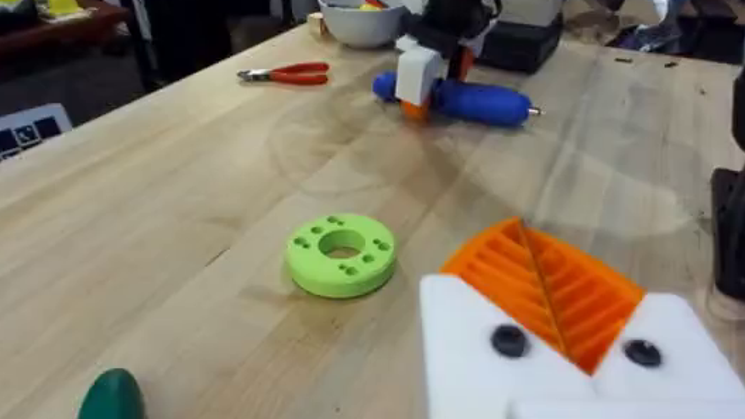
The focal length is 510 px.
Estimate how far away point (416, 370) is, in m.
0.344
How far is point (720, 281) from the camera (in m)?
0.410
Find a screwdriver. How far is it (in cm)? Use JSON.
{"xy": [491, 105], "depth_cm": 61.6}
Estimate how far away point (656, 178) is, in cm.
54.5
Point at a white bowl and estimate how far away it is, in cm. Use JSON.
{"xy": [363, 28], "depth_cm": 82.6}
